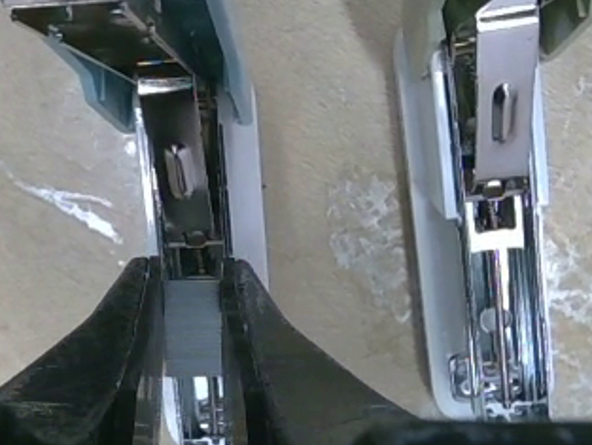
Tell me if the spot at [473, 328] is nearer to the camera than 360 millimetres.

Yes.

Tell me if the spot at [583, 396] is nearer to the camera than 100 millimetres.

No.

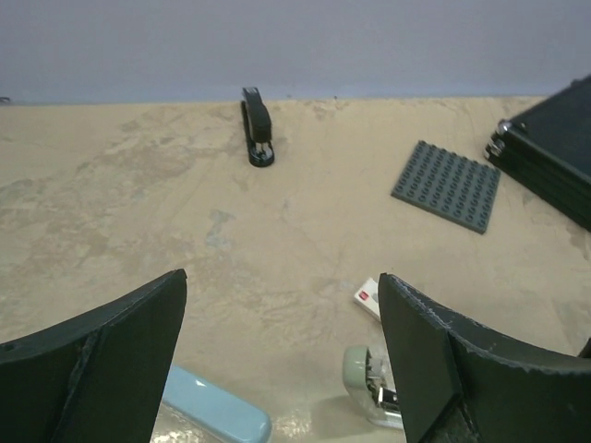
Tell me if the spot at [427, 399] is nearer to the camera than 70 millimetres.

No.

Tell me if the spot at [486, 257] is nearer to the camera than 300 millimetres.

No.

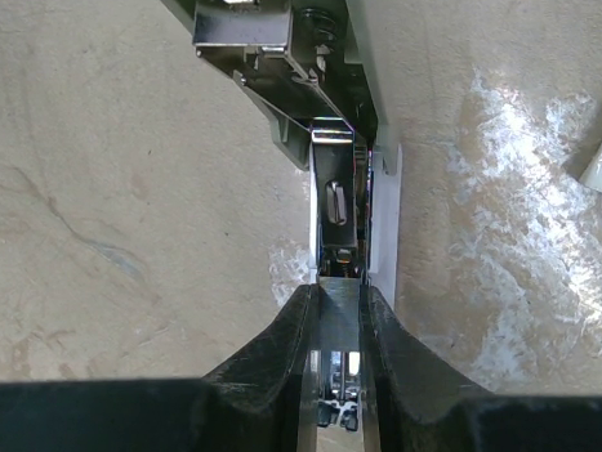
Tell me if the spot at [321, 188] is nearer to the camera than 70 millimetres.

No.

Tell me if the spot at [255, 169] is nearer to the camera than 92 millimetres.

No.

